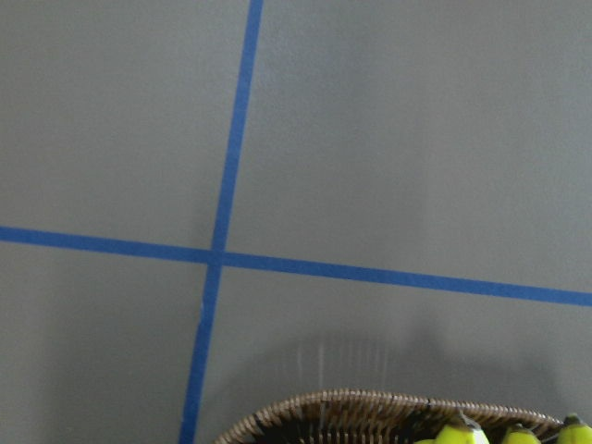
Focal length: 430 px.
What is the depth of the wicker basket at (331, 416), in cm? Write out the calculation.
Physical size ≈ 18.5 cm
Edges: (247, 416), (549, 416)
Apparent size = 549 − 247 = 302 px
Depth = focal length × physical size / apparent size = 430 × 18.5 / 302 = 26.3 cm
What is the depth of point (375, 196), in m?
0.319
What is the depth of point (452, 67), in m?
0.340
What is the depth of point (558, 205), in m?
0.333
